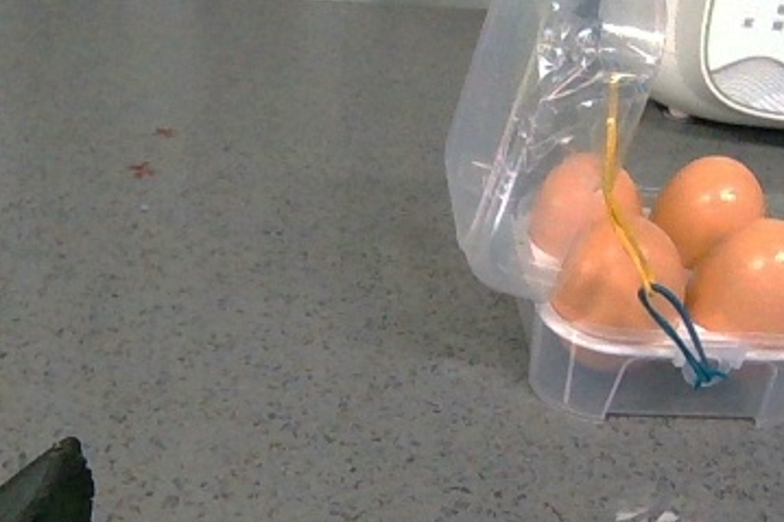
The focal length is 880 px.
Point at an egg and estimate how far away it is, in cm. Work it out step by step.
Pixel: (758, 285)
Opposite edges: (755, 221), (755, 333)
Apparent size = 333 - 221 = 112 px
True size ≈ 3.5 cm
Depth = focal length × true size / apparent size = 880 × 3.5 / 112 = 27.5 cm
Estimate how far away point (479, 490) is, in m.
0.255
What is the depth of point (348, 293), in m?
0.342
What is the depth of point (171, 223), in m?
0.386
